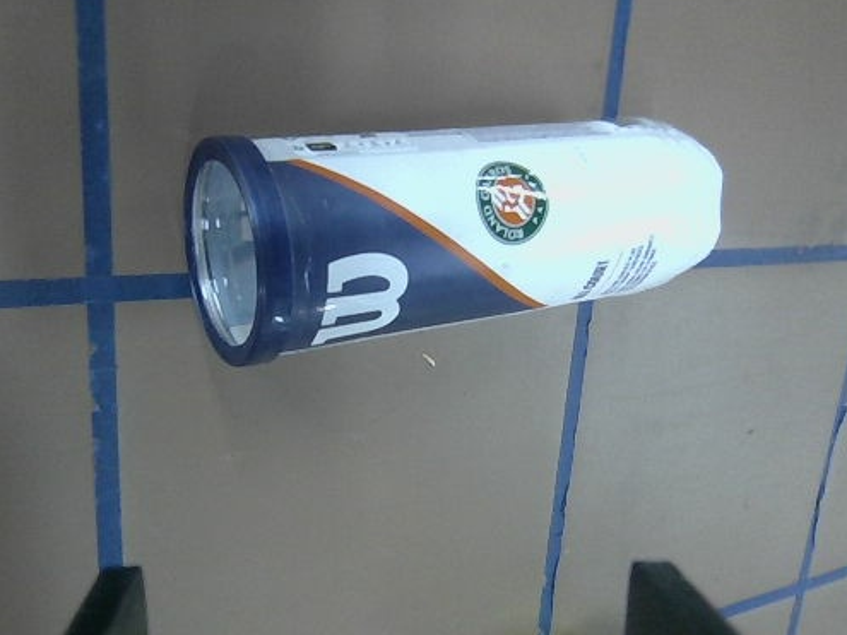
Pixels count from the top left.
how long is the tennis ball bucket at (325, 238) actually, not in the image 21.7 cm
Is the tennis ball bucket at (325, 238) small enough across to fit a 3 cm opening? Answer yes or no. no
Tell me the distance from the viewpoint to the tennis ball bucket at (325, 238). 24.9 cm
